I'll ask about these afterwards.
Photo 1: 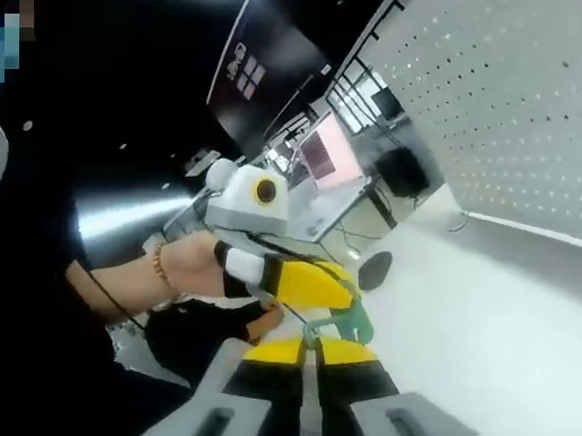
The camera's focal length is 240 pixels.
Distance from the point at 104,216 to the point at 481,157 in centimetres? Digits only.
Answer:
490.9
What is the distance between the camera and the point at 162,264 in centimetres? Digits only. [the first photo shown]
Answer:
25.9
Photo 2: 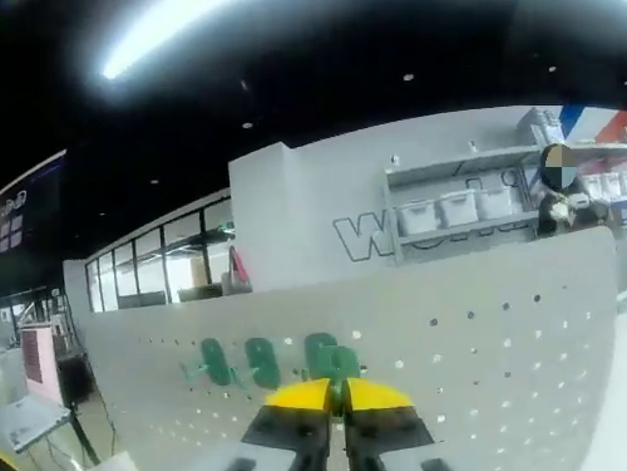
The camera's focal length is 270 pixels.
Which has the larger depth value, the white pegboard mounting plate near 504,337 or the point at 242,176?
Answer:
point at 242,176
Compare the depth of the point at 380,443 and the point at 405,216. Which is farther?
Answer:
point at 405,216
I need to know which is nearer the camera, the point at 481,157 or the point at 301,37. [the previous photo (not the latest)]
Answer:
point at 481,157
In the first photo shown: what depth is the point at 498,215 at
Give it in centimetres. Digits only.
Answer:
29.7
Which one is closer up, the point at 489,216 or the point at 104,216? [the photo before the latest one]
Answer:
point at 489,216
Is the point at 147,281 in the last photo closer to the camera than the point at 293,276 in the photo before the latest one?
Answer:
No
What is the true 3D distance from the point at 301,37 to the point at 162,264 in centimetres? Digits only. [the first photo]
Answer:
55.8
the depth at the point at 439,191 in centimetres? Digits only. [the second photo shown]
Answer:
235.0
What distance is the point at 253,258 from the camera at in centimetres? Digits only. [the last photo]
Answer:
278.7
